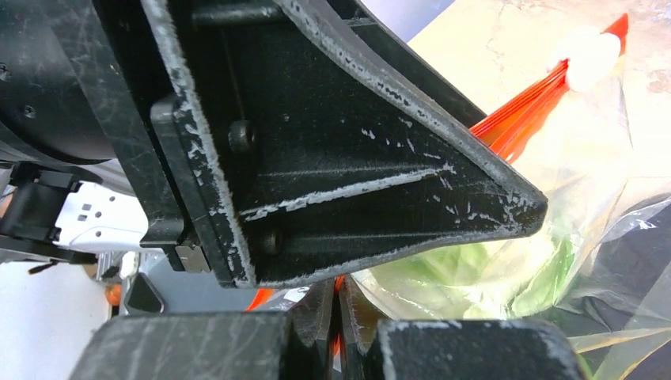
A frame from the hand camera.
Question: Work out how far the surface at (442, 22) is from the camera's viewpoint. Answer in cm. Roughly is fine. Number only.
Answer: 49

Question: does the surface at (277, 244) sit closer to the lens than the surface at (508, 26) does
Answer: Yes.

Question: The surface at (219, 24) is how far from the camera in cm? Roughly is fine. Number only.
Answer: 7

Question: What distance is the surface at (608, 269) from the camera at in cm? Roughly is fine. Number only.
Answer: 28

Question: How far does the surface at (285, 276) lie from the point of view of this shot in cm? Roughly is fine. Number only.
Answer: 9

Question: Need depth of the surface at (498, 19) from the camera. Answer in cm. Roughly is fine. Number only.
Answer: 43

Question: How long would a straight line from the surface at (508, 26) to the surface at (442, 22) be in cm? Roughly is fine. Number only.
Answer: 10

